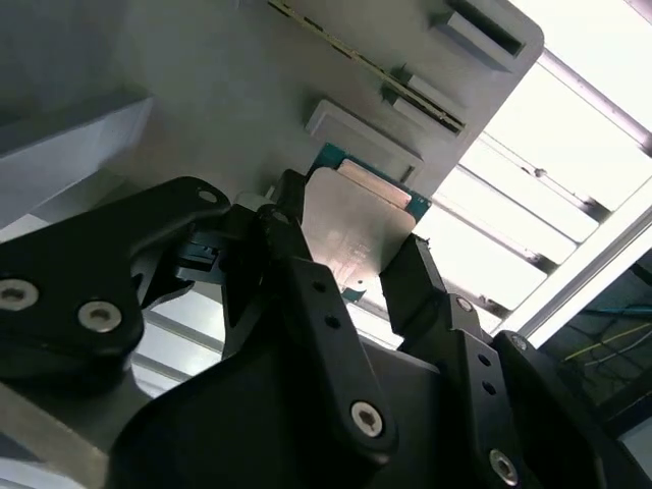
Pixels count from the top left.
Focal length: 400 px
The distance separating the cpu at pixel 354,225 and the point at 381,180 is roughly eighteen millimetres.
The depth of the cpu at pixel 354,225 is one hundred forty-three millimetres.
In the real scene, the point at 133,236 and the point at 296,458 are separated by fifty-three millimetres, point to point.
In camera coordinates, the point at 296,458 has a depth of sixty millimetres.
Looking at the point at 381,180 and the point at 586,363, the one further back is the point at 586,363.
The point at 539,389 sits ninety-six millimetres from the camera.
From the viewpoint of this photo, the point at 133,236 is eighty-two millimetres away.
